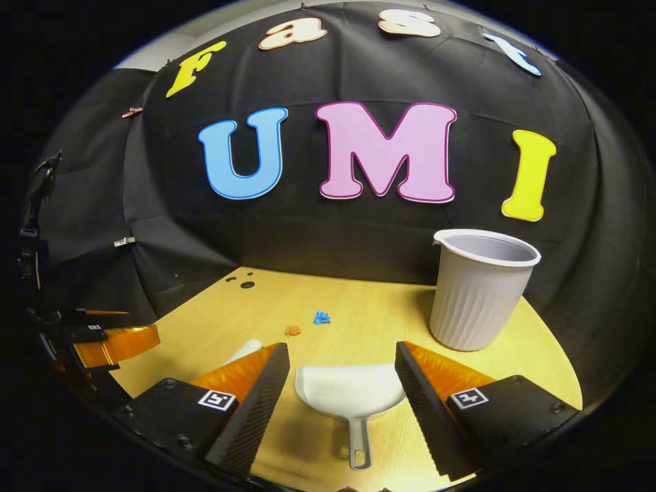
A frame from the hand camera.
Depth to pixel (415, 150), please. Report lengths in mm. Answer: I'd say 478mm.
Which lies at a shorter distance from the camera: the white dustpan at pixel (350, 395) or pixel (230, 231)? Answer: That would be the white dustpan at pixel (350, 395).
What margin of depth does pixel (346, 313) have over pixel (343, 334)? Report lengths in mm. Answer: It's 76mm deeper.
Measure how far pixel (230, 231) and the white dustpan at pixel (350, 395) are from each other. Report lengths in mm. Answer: It comes to 699mm.
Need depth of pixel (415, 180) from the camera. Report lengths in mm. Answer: Looks like 512mm.
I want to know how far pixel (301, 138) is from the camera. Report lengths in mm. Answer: Roughly 544mm.
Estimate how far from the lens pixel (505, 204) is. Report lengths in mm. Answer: Its depth is about 448mm.
